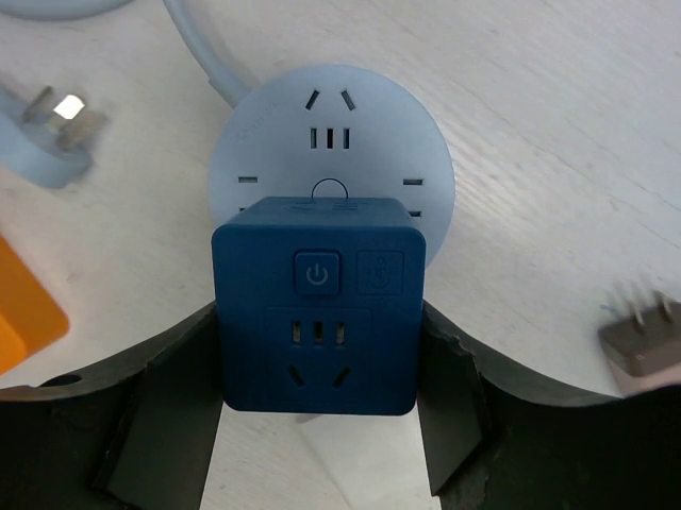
In three-dimensional space, how far apart are the blue cube plug at (316, 271) and the round socket hub at (329, 129), in millimetres?
Answer:
74mm.
At what distance from the camera does the round socket hub at (329, 129) appear, in millimetres?
Answer:
162mm.
What's the z-distance of the surface at (148, 189) from the camera, in millimetres?
Answer:
195mm.
Please tell me whether the surface at (632, 197) or the surface at (262, 454) is farther from the camera.
Answer:
The surface at (262, 454).
